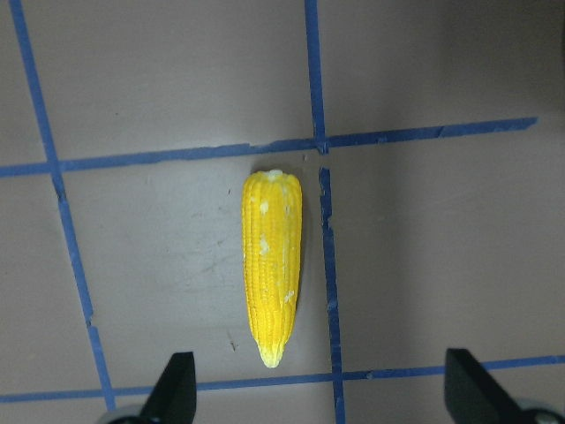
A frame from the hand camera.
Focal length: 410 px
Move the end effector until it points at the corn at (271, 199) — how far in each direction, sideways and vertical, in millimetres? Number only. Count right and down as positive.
(-24, -51)
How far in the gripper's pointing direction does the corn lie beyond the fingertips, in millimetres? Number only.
164
